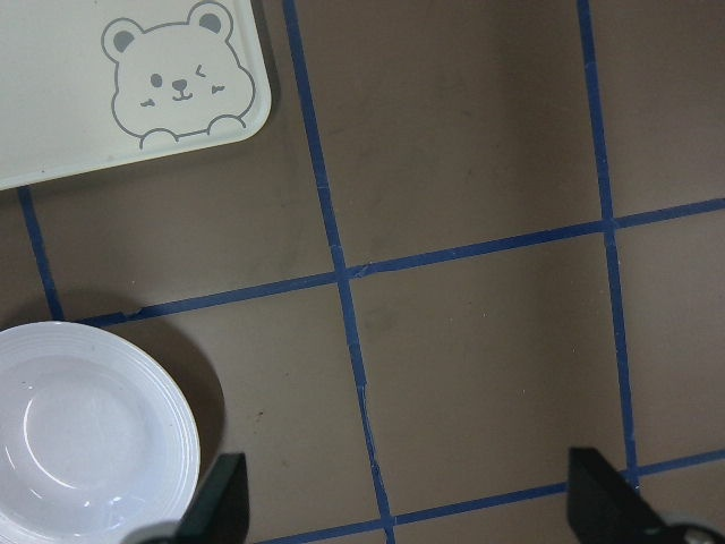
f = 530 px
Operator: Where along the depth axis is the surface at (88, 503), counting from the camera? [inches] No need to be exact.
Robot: Somewhere near 18 inches.
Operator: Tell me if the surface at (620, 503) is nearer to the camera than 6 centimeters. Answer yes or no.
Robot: No.
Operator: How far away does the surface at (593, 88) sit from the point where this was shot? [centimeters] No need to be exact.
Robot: 44 centimeters from the camera.
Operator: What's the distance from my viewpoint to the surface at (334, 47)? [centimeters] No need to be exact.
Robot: It's about 43 centimeters away.
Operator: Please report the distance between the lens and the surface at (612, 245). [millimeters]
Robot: The camera is 464 millimeters from the surface at (612, 245).
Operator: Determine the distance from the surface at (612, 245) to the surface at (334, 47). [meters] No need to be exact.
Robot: About 0.29 meters.
